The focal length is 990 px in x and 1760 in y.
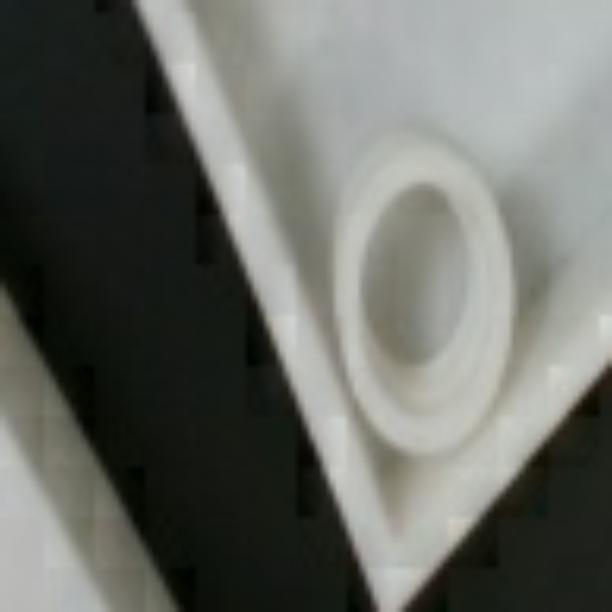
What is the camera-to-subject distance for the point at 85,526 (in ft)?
0.621

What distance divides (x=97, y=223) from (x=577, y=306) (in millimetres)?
94

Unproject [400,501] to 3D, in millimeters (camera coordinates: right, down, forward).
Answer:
(17, 20, 185)

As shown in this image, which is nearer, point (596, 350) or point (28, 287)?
point (596, 350)

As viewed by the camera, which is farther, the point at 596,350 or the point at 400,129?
the point at 400,129

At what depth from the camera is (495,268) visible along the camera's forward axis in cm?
17.9

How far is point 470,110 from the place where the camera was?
7.96 inches

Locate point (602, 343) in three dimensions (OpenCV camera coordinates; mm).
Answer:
(54, 4, 179)

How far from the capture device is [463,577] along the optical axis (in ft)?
0.702

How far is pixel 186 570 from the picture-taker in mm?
211

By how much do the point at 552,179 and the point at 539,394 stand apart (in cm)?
3.6

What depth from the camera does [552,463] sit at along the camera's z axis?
213 mm

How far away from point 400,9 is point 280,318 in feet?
0.160

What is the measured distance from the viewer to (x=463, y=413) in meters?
0.180

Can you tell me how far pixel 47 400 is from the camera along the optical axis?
19.9cm

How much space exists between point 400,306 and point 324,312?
1.6cm

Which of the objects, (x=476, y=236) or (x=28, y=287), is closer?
(x=476, y=236)

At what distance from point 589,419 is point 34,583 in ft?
0.367

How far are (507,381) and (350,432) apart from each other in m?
0.034

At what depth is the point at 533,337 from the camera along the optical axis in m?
0.195

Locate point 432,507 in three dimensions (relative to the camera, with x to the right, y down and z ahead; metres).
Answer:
(0.023, 0.021, 0.181)
